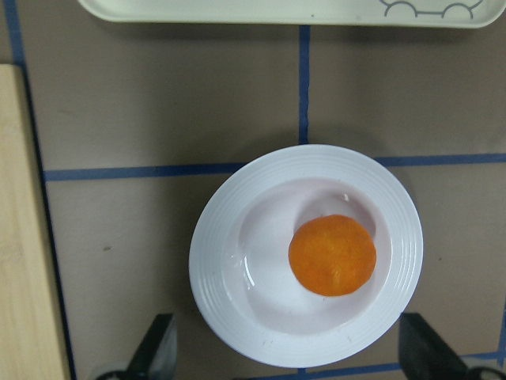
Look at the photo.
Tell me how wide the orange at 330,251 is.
roughly 7.6cm
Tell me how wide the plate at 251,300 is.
roughly 21.9cm
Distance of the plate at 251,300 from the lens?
roughly 36.2cm
